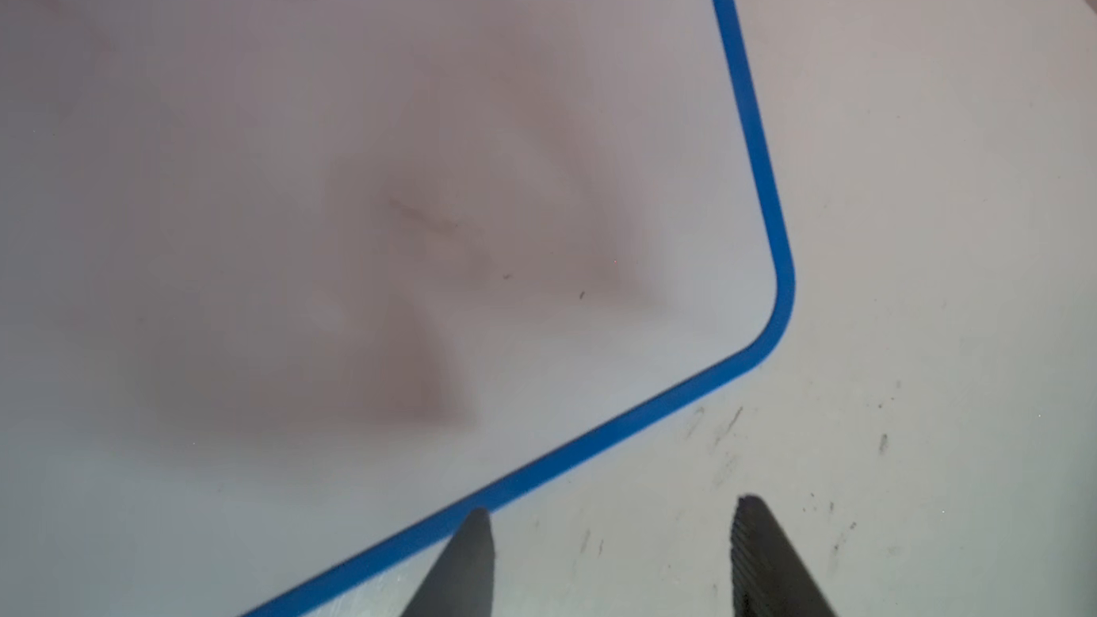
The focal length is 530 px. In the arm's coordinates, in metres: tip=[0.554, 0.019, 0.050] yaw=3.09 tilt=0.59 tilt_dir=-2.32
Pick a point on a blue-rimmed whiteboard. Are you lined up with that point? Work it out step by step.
Blue-rimmed whiteboard: at (303, 183)
Going straight down, the gripper lands at: (544, 475)
Offset right in the image ≈ -0.047 m
Offset up in the image ≈ 0.061 m
Image right, in the arm's axes = (cos(yaw), sin(yaw)) = (cos(3.09), sin(3.09)) = (-0.999, 0.052)
Image up, in the arm's axes = (-sin(yaw), cos(yaw)) = (-0.052, -0.999)
Move = offset right · image right + offset up · image up = -0.047 · (-0.999, 0.052) + 0.061 · (-0.052, -0.999) = (0.044, -0.063) m
Goal = tip + move = (0.554, 0.019) + (0.044, -0.063) = (0.598, -0.044) m
Distance to move = √(0.044² + (-0.063)²) = 0.077 m
Lined up (within 0.02 m)? 0.077 ≥ 0.02, so no
